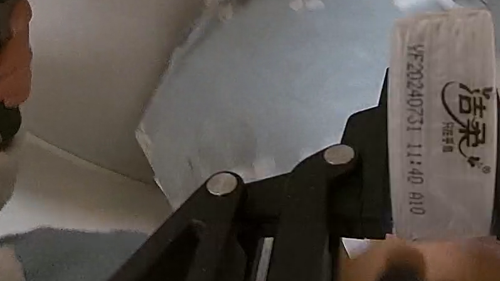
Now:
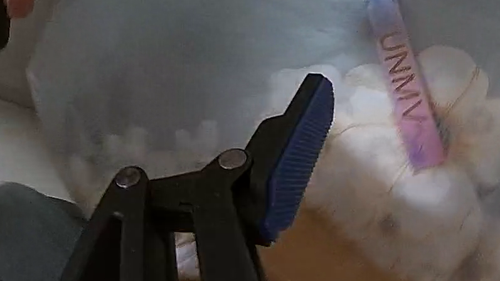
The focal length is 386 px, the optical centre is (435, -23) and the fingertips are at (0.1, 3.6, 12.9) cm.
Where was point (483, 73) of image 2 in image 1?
out of view
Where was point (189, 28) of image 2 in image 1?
[302, 77]
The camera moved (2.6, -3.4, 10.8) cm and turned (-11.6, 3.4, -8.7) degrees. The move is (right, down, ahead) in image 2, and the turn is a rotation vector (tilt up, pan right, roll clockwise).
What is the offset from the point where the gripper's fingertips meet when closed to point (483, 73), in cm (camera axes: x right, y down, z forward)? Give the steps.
In image 1: out of view, so can't triangulate
Estimated depth ≈ 24.1 cm
Right of the camera ≈ 3.1 cm
Down from the camera ≈ 6.2 cm
From the fingertips = (right, down, depth) − fingertips = (3.1, 6.2, 24.1) − (0.1, 3.6, 12.9) = (3.0, 2.6, 11.2) cm
Would the fingertips close on that exact spot? no
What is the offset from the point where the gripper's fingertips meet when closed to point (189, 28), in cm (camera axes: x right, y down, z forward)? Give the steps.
In image 1: (302, 77)
Lens distortion: too large to triangulate
Estimated depth ≈ 24.4 cm
Right of the camera ≈ -18.3 cm
Down from the camera ≈ 3.8 cm
From the fingertips = (right, down, depth) − fingertips = (-18.3, 3.8, 24.4) − (0.1, 3.6, 12.9) = (-18.4, 0.2, 11.5) cm
Would the fingertips close on that exact spot? no
